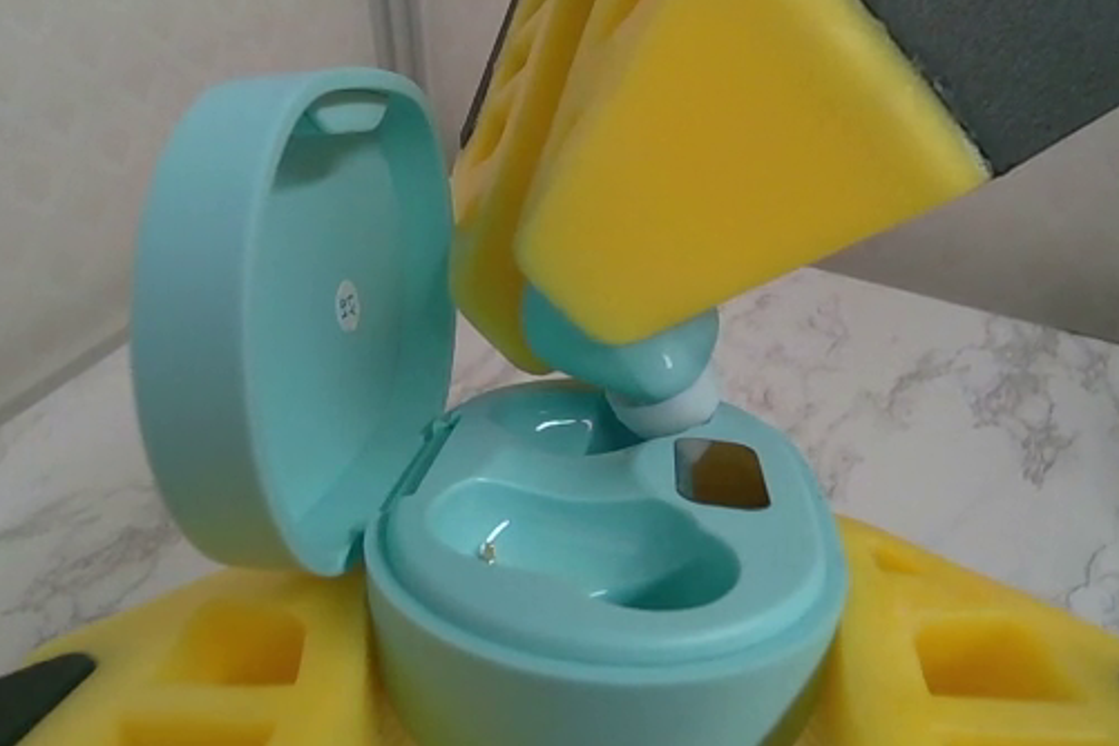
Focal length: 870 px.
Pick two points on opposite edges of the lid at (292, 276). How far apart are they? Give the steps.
Actual size ≈ 3.4 cm
Endpoints: (292, 74), (292, 563)
Size in the image = 563 - 74 = 489 px
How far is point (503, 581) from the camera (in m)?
0.061
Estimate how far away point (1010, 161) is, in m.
0.075
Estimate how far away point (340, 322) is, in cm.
8.4
